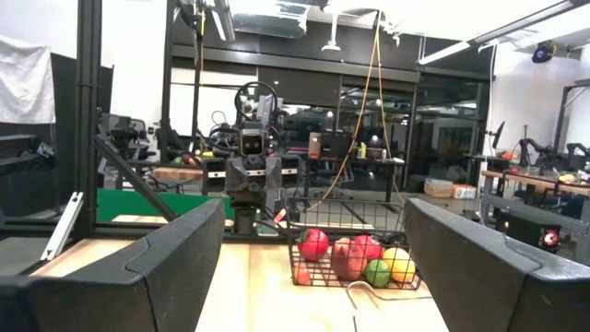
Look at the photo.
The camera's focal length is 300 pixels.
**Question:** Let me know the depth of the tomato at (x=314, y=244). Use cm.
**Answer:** Estimated at 64.1 cm.

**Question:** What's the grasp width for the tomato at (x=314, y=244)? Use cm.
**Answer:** It's about 6.7 cm across.

